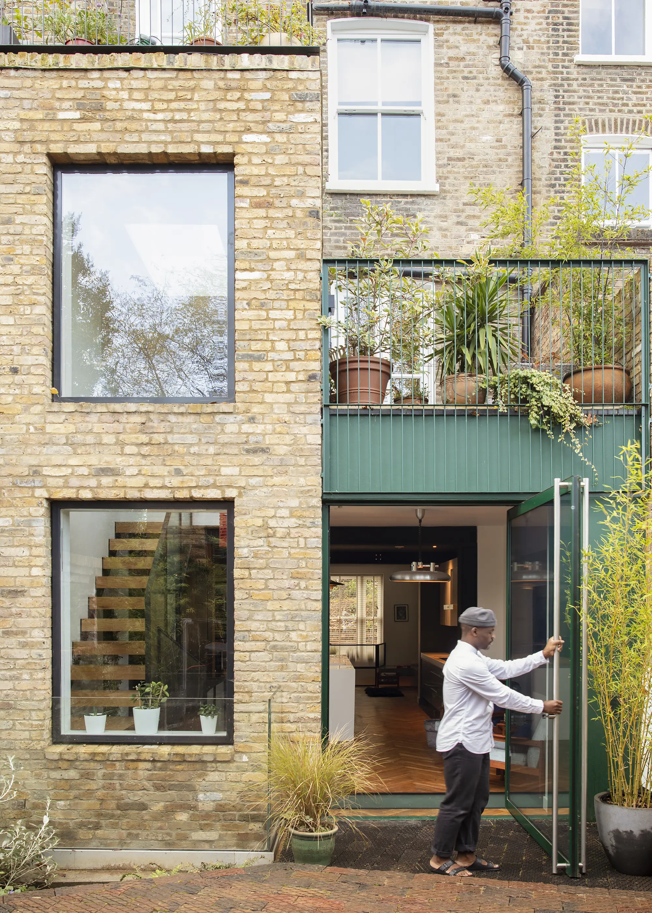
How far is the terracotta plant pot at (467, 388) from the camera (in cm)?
632.4
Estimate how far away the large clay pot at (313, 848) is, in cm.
491.8
